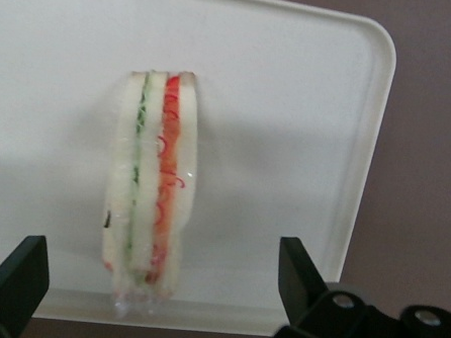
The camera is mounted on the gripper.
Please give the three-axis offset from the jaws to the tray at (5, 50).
left by 0.120 m, up by 0.079 m and forward by 0.125 m
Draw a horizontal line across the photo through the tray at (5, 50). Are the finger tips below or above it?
below
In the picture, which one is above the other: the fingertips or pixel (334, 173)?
pixel (334, 173)
